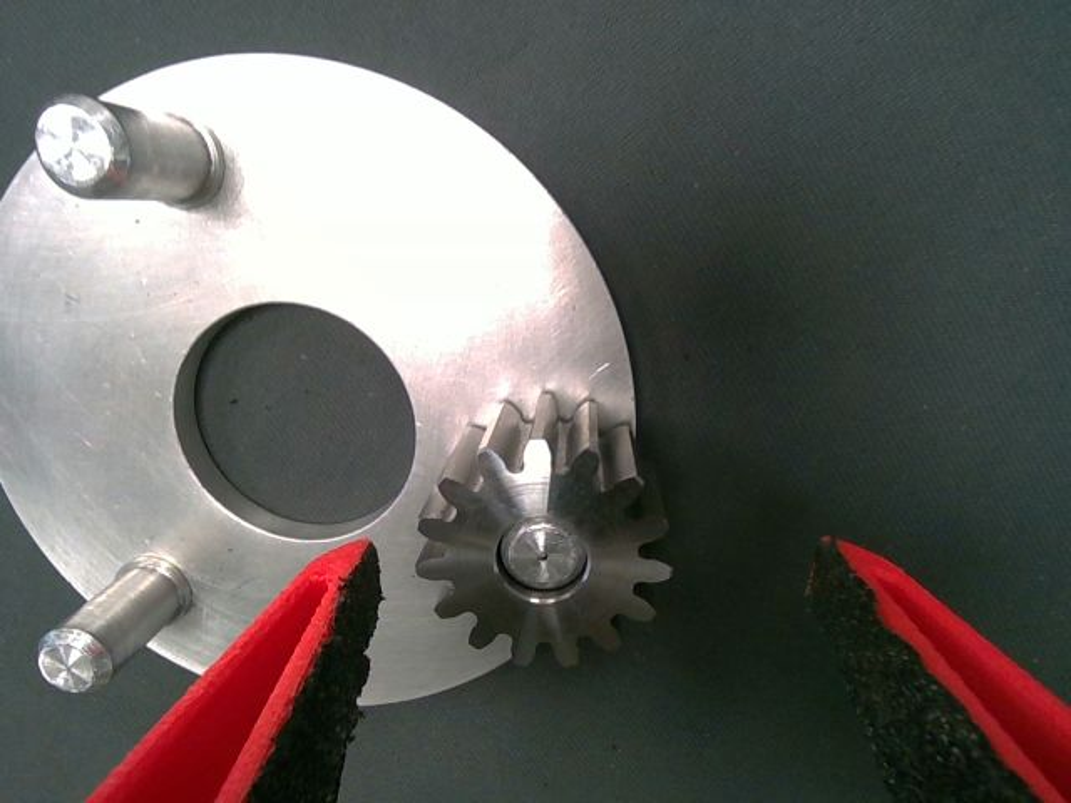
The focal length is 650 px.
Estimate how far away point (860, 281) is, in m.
0.119
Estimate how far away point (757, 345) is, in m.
0.123
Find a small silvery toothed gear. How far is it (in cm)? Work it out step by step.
Pixel: (541, 514)
Edge pixels: (430, 578), (653, 488)
Span in pixels = √((653 - 430)² + (578 - 488)²) = 240 px
Actual span ≈ 3.9 cm
Depth = focal length · actual span / span in pixels = 650 · 3.9 / 240 = 10.6 cm
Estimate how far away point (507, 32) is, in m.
0.111
